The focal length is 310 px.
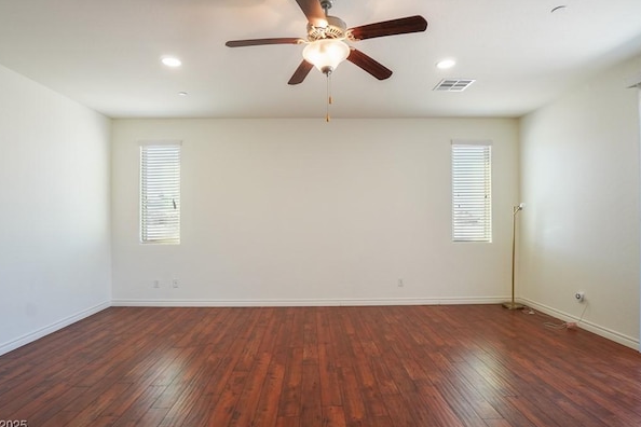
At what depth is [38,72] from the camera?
3.01m

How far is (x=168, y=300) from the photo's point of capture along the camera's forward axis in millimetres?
4499

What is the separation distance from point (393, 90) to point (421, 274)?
8.77 feet

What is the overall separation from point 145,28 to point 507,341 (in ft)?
14.5

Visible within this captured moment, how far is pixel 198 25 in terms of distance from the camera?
7.49 feet

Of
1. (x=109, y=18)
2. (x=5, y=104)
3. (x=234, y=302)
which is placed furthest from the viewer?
(x=234, y=302)

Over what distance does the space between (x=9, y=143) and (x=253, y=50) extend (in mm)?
2651

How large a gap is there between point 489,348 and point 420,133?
3010 millimetres

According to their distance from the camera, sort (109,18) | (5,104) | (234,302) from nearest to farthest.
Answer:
1. (109,18)
2. (5,104)
3. (234,302)

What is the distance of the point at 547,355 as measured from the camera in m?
2.96

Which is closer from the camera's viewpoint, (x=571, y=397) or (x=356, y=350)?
(x=571, y=397)

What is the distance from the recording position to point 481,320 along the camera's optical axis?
391 cm

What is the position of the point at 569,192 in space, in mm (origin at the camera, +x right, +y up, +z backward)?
(3016, 258, -3797)

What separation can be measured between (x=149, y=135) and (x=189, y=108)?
3.13 ft

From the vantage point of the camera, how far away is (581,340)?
10.9 feet

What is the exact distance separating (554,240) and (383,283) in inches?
89.3

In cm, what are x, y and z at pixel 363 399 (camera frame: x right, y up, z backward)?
(30, -132, -220)

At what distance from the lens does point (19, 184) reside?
3064mm

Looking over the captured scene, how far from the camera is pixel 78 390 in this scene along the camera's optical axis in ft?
7.54

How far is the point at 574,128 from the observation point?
3.71m

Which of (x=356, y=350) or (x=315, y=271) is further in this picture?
(x=315, y=271)

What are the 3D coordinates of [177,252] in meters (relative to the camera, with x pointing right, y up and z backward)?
(-2.15, -0.59, -4.51)

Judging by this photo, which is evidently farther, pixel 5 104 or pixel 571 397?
pixel 5 104
